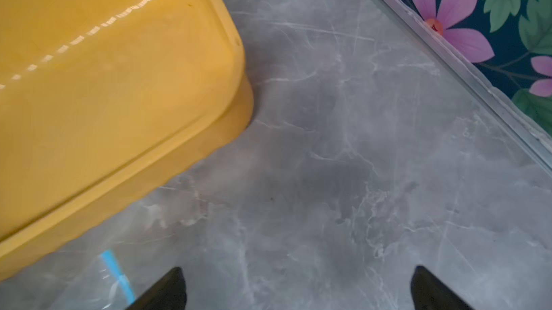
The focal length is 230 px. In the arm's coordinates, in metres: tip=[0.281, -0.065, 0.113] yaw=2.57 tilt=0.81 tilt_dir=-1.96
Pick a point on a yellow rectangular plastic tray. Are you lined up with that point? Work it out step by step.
Yellow rectangular plastic tray: pixel (104, 92)
Where the gripper would land, going straight down: (316, 257)
Offset right in the image ≈ -0.247 m
Offset up in the image ≈ 0.166 m
Image right, in the arm's axes = (cos(yaw), sin(yaw)) = (cos(2.57), sin(2.57)) = (-0.841, 0.541)
Image up, in the arm's axes = (-sin(yaw), cos(yaw)) = (-0.541, -0.841)
Move = offset right · image right + offset up · image up = -0.247 · (-0.841, 0.541) + 0.166 · (-0.541, -0.841) = (0.118, -0.273) m
Target = tip + move = (0.281, -0.065) + (0.118, -0.273) = (0.399, -0.338) m
Distance to move = √(0.118² + (-0.273)²) = 0.297 m
Lined up (within 0.02 m)? 0.297 ≥ 0.02, so no
